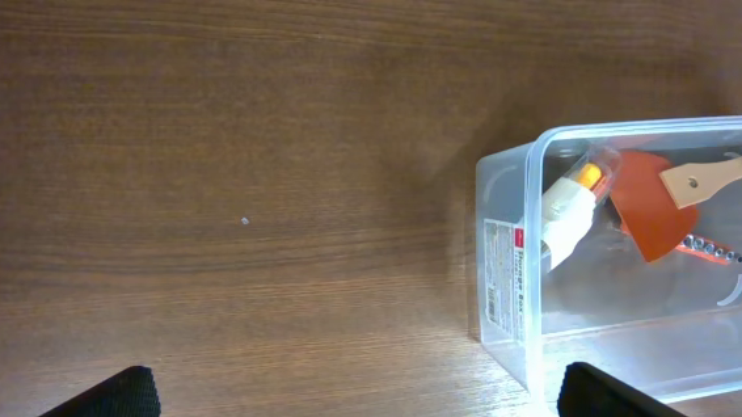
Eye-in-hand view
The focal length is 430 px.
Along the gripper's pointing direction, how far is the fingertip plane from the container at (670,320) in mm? 256 millimetres
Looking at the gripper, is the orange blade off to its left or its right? right
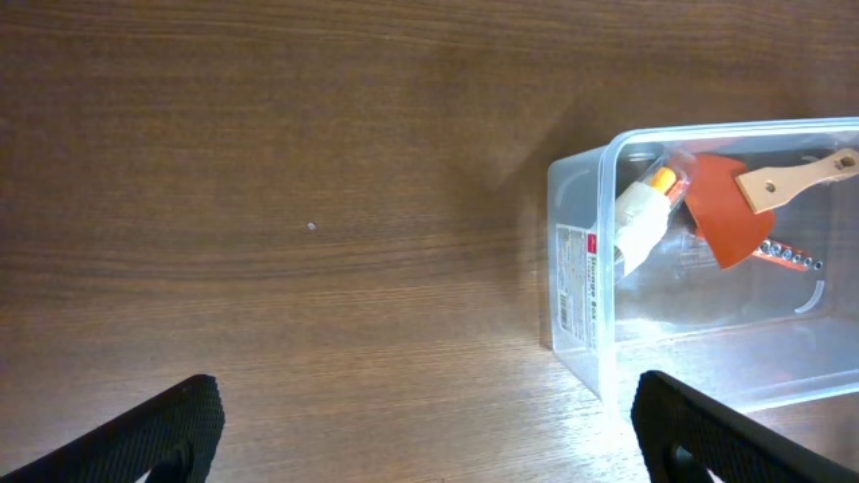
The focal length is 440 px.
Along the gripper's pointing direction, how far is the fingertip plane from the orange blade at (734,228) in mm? 244 millimetres
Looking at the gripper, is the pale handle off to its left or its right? right
